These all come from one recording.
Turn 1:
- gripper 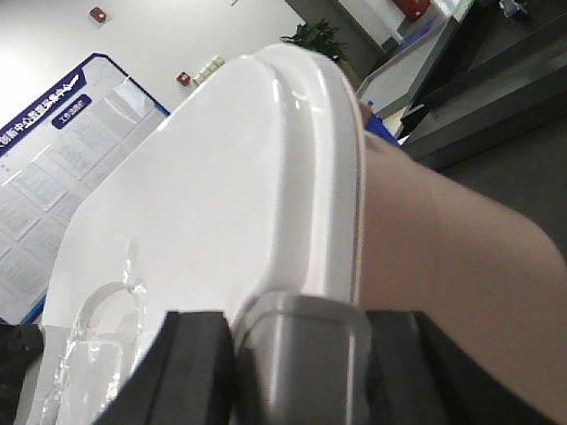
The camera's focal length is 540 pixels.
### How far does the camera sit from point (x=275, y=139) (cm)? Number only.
14.5

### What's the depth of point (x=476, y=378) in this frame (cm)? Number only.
8.4

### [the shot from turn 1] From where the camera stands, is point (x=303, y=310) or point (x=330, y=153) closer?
point (x=303, y=310)

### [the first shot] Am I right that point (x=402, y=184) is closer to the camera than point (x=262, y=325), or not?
no

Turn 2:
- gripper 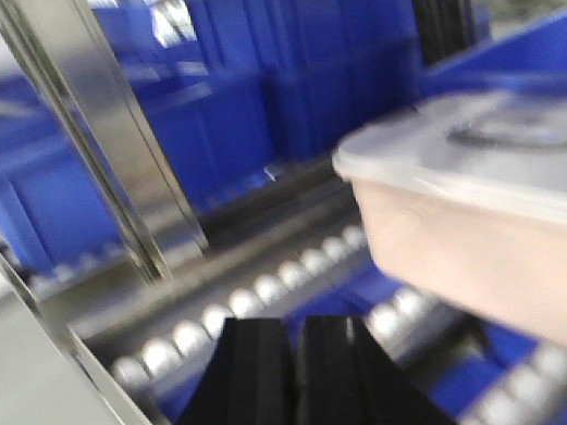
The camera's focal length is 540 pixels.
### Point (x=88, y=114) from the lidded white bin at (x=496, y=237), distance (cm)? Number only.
38.0

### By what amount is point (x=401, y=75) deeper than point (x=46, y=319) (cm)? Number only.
27.1

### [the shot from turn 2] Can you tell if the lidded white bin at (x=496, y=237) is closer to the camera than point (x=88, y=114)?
yes

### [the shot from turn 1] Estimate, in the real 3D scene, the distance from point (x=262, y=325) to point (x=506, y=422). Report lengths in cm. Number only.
4.8

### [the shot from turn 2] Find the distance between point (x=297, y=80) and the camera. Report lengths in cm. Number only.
85.4

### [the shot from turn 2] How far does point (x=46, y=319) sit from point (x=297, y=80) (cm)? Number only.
50.0

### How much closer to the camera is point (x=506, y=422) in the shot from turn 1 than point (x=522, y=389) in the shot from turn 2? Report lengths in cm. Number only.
33.8

